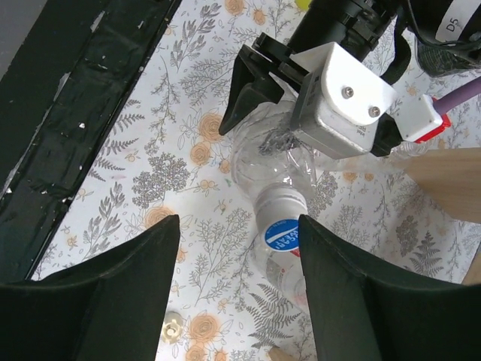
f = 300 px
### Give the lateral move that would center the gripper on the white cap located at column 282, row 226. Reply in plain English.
The left/right displacement of the white cap located at column 282, row 226 relative to the tool tip is 2.4 cm to the right.

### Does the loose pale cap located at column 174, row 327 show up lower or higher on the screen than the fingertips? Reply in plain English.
The loose pale cap located at column 174, row 327 is lower in the picture.

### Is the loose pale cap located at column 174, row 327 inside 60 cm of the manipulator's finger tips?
yes

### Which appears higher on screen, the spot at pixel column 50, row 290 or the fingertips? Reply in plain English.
In the photo, the fingertips appear higher than the spot at pixel column 50, row 290.

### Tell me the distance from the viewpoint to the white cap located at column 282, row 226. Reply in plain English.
The white cap located at column 282, row 226 lies at roughly 16.1 cm from the camera.

